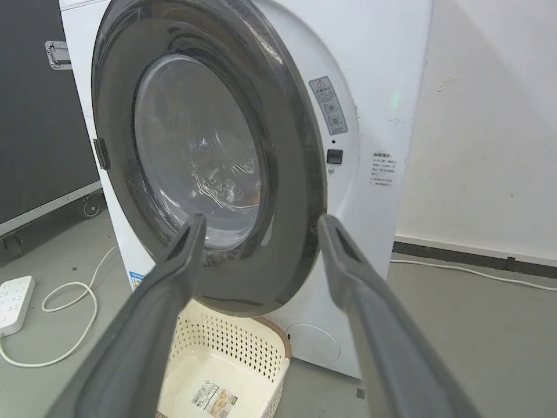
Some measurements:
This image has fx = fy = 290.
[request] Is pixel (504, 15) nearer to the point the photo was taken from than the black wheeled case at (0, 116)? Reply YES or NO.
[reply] YES
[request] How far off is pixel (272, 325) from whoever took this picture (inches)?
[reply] 22.1 in
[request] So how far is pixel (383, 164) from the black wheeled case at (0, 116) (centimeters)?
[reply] 119.3 cm
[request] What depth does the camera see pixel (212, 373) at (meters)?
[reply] 0.623 m
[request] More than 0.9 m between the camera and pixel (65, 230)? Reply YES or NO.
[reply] YES
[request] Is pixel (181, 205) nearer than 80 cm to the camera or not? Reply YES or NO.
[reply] YES
